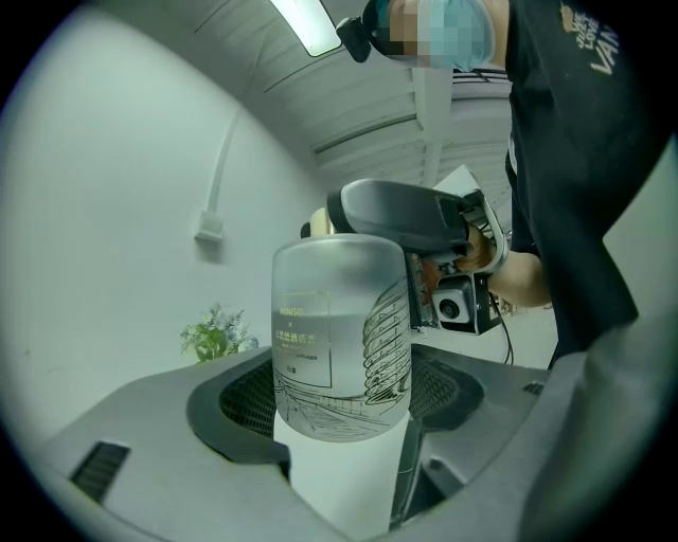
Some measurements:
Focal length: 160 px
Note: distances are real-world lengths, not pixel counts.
Operator: Find the distance between the spot at pixel [379, 411] and the spot at pixel [212, 178]. Reply in plain English.
Robot: roughly 832mm
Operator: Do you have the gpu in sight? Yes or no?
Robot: No.
Operator: Depth reading at the spot at pixel [364, 174]? Reply in plain English.
Robot: It's 2093mm away.
Operator: Point to the small bottle. Don't guess: give 'skip' if it isn't shown.
Robot: [339, 318]
